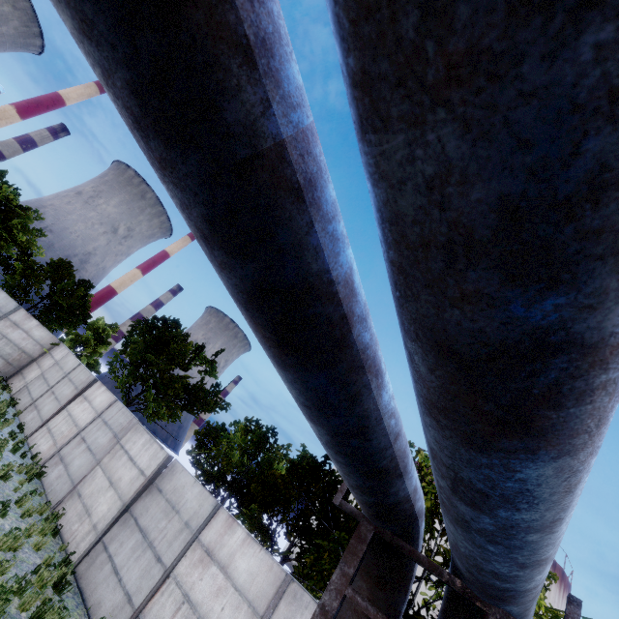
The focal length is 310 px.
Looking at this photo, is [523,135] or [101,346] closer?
[523,135]

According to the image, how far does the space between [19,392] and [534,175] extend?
25.7 metres

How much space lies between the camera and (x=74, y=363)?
61.1ft

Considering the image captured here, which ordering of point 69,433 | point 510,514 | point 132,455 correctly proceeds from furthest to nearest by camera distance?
point 69,433 → point 132,455 → point 510,514

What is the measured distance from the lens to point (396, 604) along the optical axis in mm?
2721

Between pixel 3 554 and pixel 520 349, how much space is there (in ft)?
39.4

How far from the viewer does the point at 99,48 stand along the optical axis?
0.77 m

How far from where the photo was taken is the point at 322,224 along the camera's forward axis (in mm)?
1103

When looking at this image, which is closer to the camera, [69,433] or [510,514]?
[510,514]

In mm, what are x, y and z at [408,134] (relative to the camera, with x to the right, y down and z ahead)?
(155, -272, 483)

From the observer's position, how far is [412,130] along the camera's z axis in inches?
18.7

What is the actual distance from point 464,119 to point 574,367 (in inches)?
21.4

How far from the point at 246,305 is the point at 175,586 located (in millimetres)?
10064

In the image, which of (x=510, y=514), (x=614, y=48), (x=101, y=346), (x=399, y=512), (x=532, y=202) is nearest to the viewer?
(x=614, y=48)

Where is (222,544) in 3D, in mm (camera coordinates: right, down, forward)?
(-2288, 6199, 8180)

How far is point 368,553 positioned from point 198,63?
3671mm

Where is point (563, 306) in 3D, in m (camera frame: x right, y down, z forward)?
(0.45, -0.01, 0.55)

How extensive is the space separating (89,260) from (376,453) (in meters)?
95.7

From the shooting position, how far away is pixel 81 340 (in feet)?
75.9

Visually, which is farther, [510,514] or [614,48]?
[510,514]

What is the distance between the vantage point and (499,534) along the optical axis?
50.3 inches

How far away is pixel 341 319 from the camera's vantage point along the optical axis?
1.31 metres

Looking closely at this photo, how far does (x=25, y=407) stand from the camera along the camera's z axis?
55.0 feet
